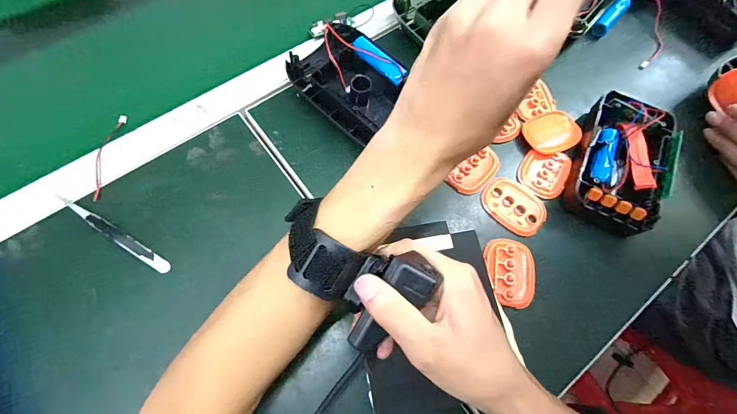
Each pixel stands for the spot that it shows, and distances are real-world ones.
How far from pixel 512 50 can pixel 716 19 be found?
504 mm

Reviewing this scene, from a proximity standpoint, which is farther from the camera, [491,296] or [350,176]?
[491,296]

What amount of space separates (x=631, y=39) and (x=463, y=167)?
0.317m

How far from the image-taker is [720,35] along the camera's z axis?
0.470 metres

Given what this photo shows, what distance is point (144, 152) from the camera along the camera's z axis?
360 millimetres

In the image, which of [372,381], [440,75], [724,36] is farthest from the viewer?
[724,36]

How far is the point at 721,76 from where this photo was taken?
0.408m

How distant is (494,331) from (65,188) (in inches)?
15.39

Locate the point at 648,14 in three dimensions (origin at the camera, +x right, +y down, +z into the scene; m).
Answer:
(0.363, -0.250, 0.480)

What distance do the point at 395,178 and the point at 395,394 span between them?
19.2cm

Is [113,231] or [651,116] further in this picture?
[651,116]

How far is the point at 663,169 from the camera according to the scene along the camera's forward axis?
359mm

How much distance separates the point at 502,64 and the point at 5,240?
42.9cm

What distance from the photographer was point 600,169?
1.236ft

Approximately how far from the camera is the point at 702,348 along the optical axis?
537 mm

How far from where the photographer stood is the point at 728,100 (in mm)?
406

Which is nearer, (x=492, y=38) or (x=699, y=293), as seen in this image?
(x=492, y=38)

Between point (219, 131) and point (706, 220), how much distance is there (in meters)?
0.549

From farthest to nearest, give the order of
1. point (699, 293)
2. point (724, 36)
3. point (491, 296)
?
point (699, 293), point (724, 36), point (491, 296)

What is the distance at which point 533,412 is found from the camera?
0.742ft

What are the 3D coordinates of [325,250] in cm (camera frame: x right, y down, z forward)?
(-2.6, 2.6, 21.5)

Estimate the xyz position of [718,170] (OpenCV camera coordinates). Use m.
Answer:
(0.390, -0.041, 0.416)

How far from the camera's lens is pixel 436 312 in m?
0.231
